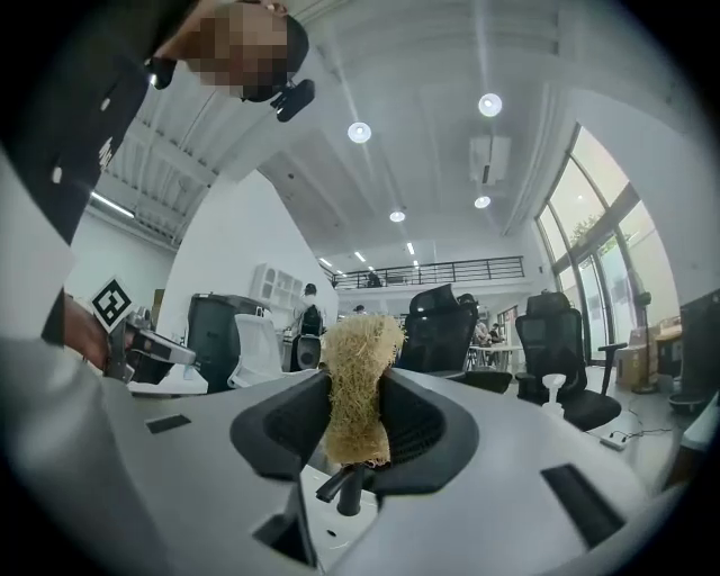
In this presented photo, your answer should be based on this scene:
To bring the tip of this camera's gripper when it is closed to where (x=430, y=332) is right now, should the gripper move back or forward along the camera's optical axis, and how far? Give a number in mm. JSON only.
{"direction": "forward", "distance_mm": 821}

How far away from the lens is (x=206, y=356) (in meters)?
1.00

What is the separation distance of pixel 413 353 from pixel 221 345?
1.39 meters

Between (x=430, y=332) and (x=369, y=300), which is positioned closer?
(x=430, y=332)

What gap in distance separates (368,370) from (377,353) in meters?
0.01

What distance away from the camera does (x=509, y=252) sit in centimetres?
436.7

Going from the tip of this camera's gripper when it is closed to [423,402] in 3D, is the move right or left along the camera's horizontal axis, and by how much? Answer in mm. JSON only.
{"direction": "right", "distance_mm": 37}

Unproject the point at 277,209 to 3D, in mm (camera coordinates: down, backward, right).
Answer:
(-1501, -3129, -1622)

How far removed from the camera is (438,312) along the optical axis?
943mm

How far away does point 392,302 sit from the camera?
6057mm

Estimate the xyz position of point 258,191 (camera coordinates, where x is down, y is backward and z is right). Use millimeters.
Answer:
(-1668, -2627, -1795)

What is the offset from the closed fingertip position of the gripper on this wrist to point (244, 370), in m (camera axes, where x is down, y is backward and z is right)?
(0.555, -0.881, -0.776)

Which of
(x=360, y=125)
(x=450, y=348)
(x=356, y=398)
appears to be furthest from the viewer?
(x=360, y=125)

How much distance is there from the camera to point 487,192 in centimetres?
386.7

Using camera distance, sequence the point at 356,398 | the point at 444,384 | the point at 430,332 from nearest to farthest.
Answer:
the point at 444,384 → the point at 356,398 → the point at 430,332

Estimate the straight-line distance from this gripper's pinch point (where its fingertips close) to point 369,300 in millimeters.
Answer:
6296

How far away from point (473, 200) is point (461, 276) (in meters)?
2.39

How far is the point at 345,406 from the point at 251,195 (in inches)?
134.22

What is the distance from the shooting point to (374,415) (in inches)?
3.80

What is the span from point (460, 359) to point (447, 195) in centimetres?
532.7

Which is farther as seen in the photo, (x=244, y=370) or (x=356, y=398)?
(x=244, y=370)

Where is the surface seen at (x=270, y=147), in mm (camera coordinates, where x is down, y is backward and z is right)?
(-1212, -1188, -772)

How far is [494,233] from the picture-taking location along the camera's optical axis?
4.86 metres

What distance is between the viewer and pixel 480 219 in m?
4.81

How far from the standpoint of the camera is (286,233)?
3337 millimetres

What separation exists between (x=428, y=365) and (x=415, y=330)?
0.788 ft

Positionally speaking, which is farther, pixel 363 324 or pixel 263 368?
pixel 263 368
